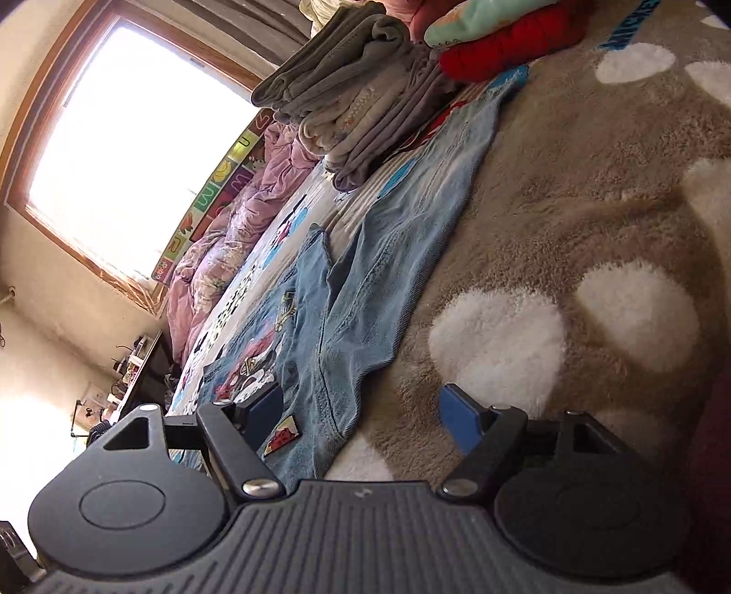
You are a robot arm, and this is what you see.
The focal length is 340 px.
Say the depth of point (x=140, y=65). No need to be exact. around 131 cm
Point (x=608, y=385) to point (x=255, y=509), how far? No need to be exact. around 11 cm
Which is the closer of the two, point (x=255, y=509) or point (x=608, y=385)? point (x=255, y=509)
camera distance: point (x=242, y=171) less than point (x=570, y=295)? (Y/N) N
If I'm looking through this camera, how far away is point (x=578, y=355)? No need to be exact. around 10 cm
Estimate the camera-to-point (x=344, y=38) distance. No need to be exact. around 36 cm
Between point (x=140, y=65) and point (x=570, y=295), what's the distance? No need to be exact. around 234 cm
